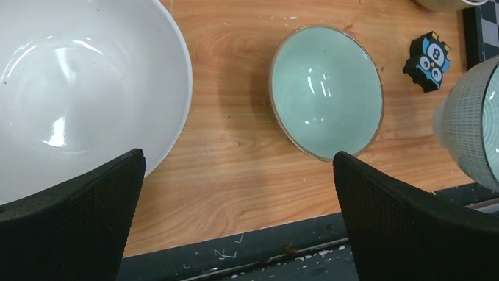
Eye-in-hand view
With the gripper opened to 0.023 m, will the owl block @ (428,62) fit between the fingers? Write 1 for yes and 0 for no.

0

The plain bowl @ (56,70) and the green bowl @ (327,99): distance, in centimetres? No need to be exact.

23 cm.

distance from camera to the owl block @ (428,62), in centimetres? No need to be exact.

39 cm.

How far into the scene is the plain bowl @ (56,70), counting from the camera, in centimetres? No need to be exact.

24 cm.

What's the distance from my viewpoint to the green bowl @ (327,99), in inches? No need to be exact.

11 in.

